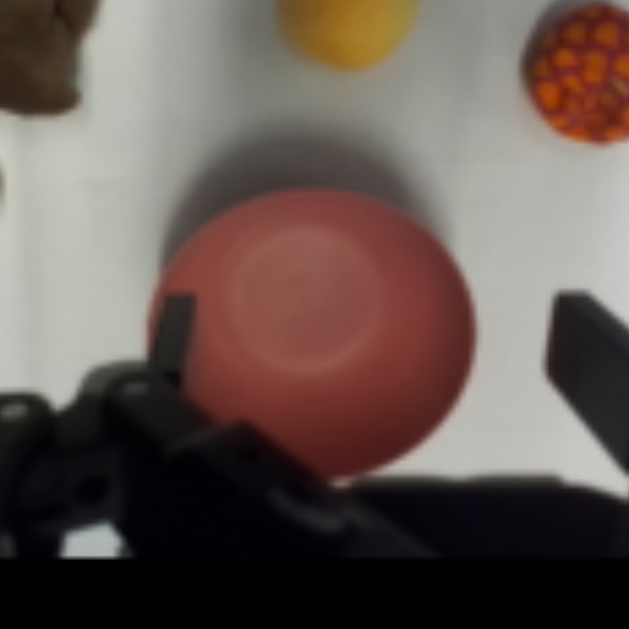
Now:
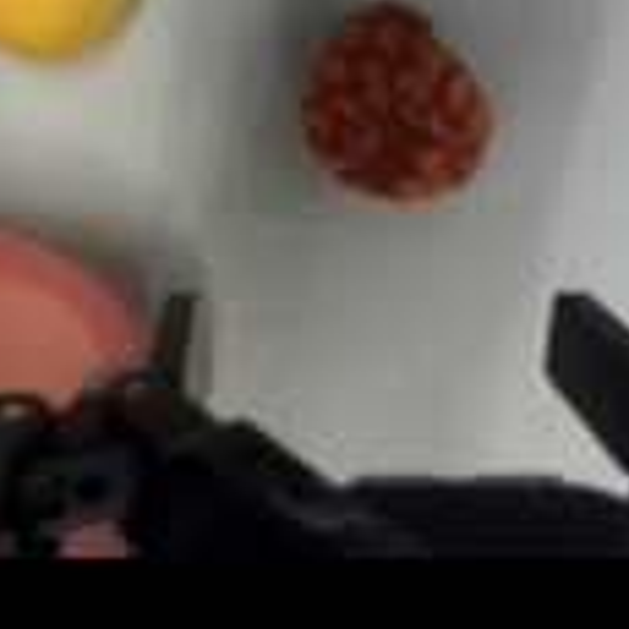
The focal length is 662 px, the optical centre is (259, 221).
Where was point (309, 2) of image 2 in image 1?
[525, 2]
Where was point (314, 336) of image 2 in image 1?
[526, 243]
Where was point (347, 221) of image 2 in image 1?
[551, 158]
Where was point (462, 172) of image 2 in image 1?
out of view
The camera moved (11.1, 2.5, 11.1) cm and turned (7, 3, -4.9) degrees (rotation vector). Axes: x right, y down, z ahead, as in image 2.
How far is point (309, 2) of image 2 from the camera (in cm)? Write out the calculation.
Same point in image 1: (525, 2)
Lens distortion: small
With the camera's turn undone = (525, 2) rotated by (-7, -3, 4.9) degrees = (492, 113)
Parallax in x = 492 - 309 = 183 px
Pixels from centre = 492 - 259 = 233 px
Depth = (focal length * move right - pixels from centre * move ahead) / parallax = (662 * 11.1 - 233 * 11.1) / 183 = (7348.2 - 2586.3) / 183 = 4761.9 / 183 = 26.0 cm
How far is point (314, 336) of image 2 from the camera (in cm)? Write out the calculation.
Same point in image 1: (526, 243)
Lens distortion: small
With the camera's turn undone = (526, 243) rotated by (-7, -3, 4.9) degrees = (484, 345)
Parallax in x = 484 - 314 = 170 px
Pixels from centre = 484 - 259 = 225 px
Depth = (focal length * move right - pixels from centre * move ahead) / parallax = (662 * 11.1 - 225 * 11.1) / 170 = (7348.2 - 2497.5) / 170 = 4850.7 / 170 = 28.5 cm
